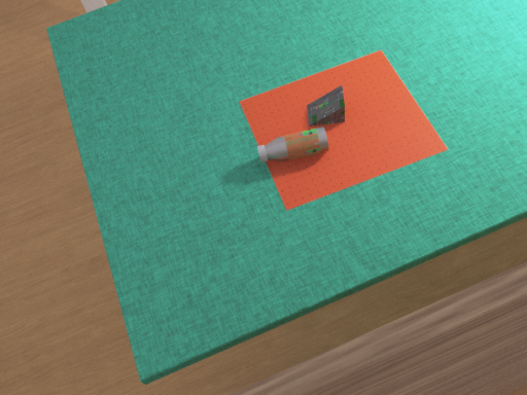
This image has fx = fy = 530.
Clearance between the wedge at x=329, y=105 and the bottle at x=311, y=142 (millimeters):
28
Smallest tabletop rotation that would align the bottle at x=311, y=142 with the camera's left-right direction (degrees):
11
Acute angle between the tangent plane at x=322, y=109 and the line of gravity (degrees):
55
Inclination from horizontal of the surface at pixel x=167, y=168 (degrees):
0
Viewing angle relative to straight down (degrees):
30
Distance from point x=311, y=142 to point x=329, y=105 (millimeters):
98
